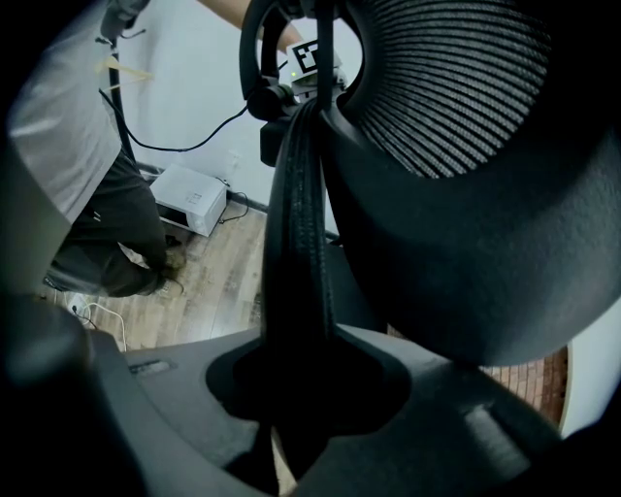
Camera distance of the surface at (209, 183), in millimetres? 799 mm
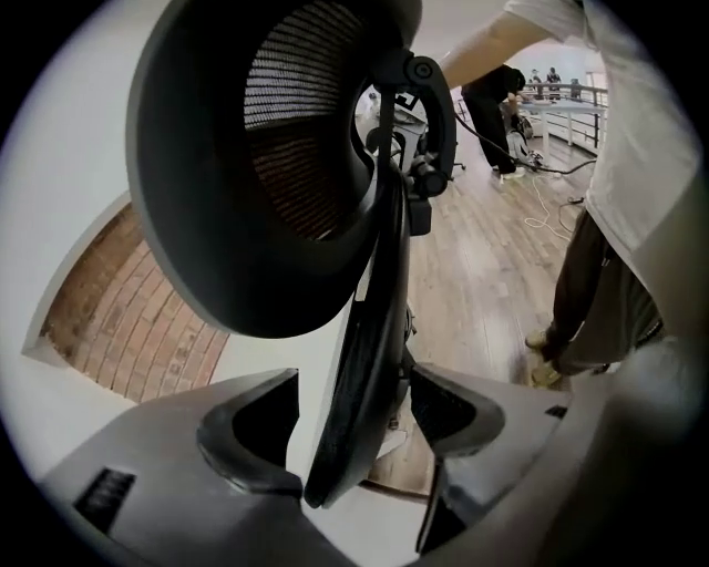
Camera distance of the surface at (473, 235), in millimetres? 1302 mm
